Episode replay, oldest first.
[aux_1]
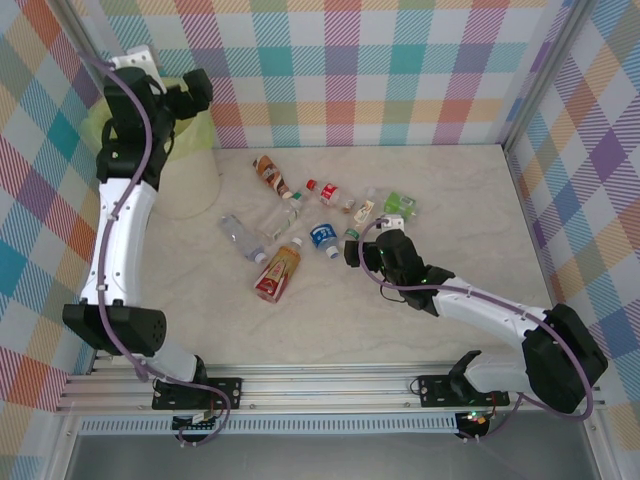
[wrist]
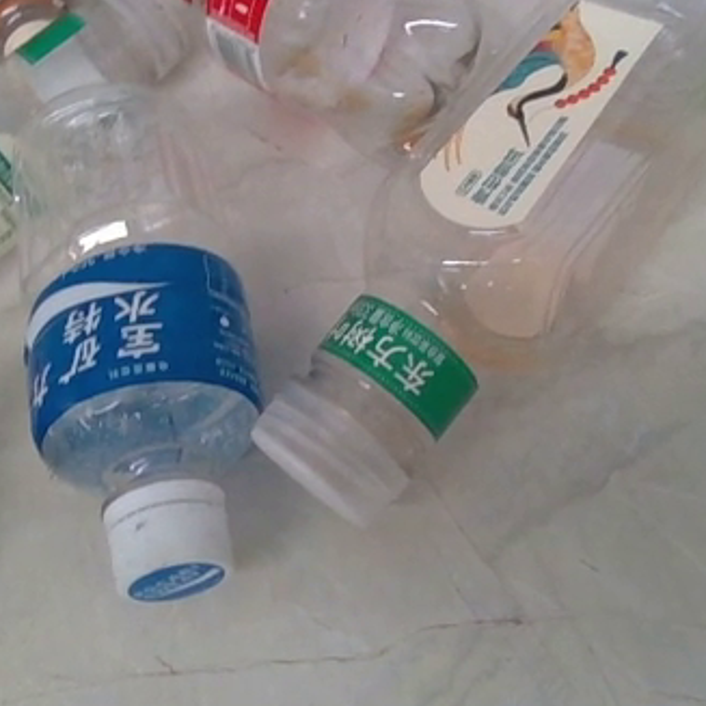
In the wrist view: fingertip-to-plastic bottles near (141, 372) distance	134 mm
